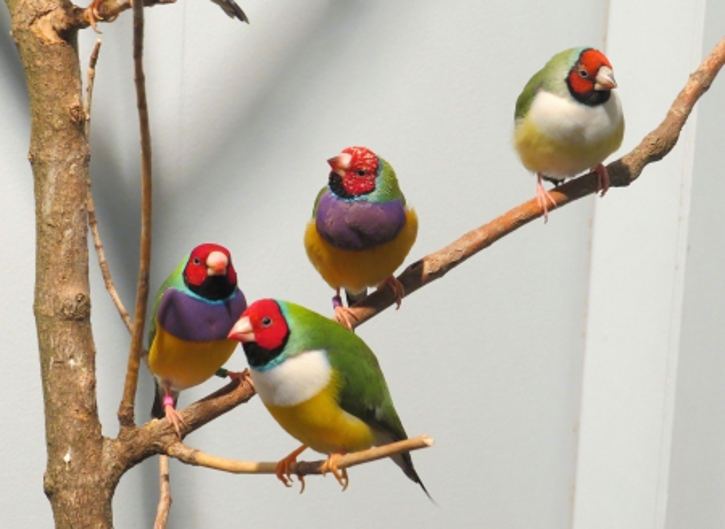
Relative to the camera, the bird perched on branch at x=319, y=384 sits at a depth of 63 cm.
Along the camera's viewing axis, the surface at x=15, y=342 is 89 cm out.
For the surface at x=8, y=404 versus the surface at x=158, y=363, the deeper object is the surface at x=8, y=404.
distance from the surface at x=8, y=404 to the bird perched on branch at x=319, y=384 is roughly 35 cm
The depth at the surface at x=289, y=413 is 63 cm.
